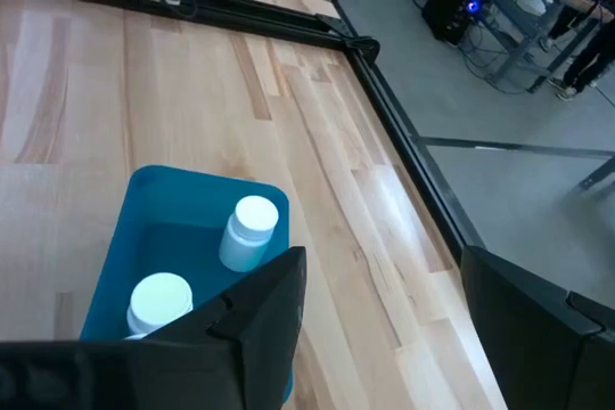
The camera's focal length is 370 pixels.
Q1. Q: lateral offset of the round white cap at pixel 254,220 from the end effector's fingertips. Round it. Say it as you would aloud.
A1. four inches left

Q2. Given the gripper's current pointing direction, how far ahead of the fingertips is the round white cap at pixel 254,220? Round it. Say it as you would aloud.
A2. seven inches

